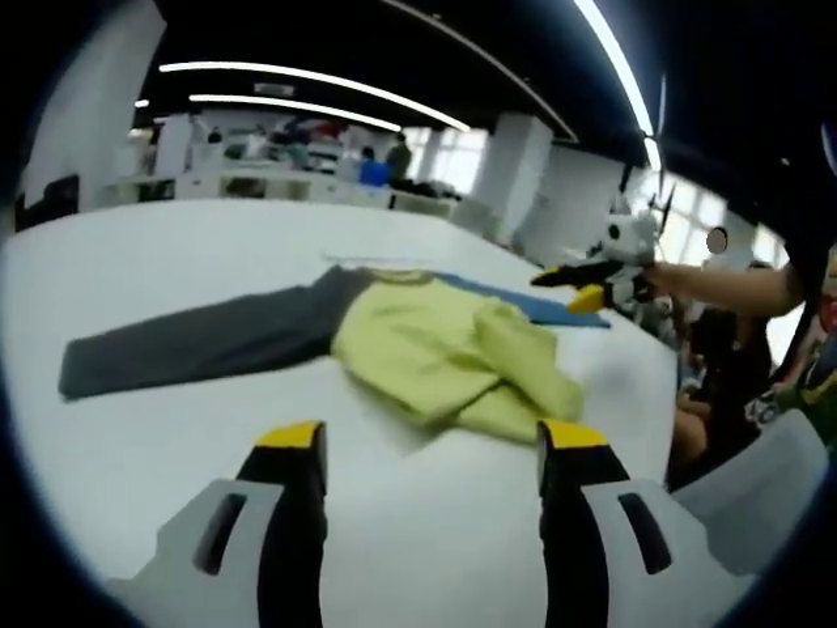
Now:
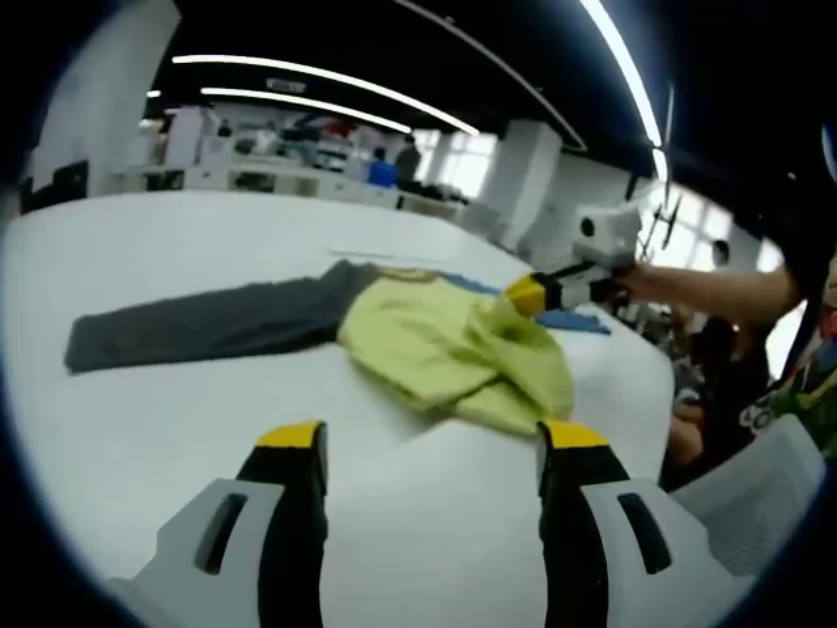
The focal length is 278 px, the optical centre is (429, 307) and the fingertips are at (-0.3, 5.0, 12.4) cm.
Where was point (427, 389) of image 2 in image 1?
[427, 401]
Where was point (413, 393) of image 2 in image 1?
[413, 406]
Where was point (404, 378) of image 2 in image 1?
[403, 390]
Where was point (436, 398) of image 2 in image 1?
[436, 410]
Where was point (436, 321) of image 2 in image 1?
[433, 325]
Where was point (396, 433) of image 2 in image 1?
[396, 448]
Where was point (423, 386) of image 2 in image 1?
[422, 398]
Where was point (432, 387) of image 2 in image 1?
[432, 398]
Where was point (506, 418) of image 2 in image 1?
[509, 424]
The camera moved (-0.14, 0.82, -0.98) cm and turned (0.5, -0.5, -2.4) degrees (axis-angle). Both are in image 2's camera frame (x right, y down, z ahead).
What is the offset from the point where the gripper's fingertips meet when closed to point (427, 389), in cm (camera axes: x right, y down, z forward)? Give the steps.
In image 1: (427, 401)
Lens distortion: small
Corrected for the turn = (427, 401) rotated by (-0.5, 0.5, 2.4) degrees = (425, 404)
Parallax in y = 404 - 389 = 15 px
Pixels from centre = 404 - 307 = 97 px
Depth = (focal length * move down - pixels from centre * move ahead) / parallax = (278 * 0.82 - 97 * (-0.98)) / 15 = (227.96 - (-95.06)) / 15 = 323.02 / 15 = 21.5 cm
Right of the camera ≈ -0.2 cm
Down from the camera ≈ 6.5 cm
Offset = (right, down, depth) - fingertips = (-0.2, 6.5, 21.5) - (-0.3, 5.0, 12.4) = (0.1, 1.5, 9.1) cm
Between the fingers? no
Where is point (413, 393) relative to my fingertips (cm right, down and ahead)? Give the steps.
In image 1: (413, 406)
Lens distortion: too large to triangulate
Depth by eye ≈ 20.0 cm
Right of the camera ≈ -1.2 cm
Down from the camera ≈ 6.4 cm
Offset = (right, down, depth) - fingertips = (-1.2, 6.4, 20.0) - (-0.3, 5.0, 12.4) = (-0.9, 1.4, 7.6) cm
Between the fingers? no
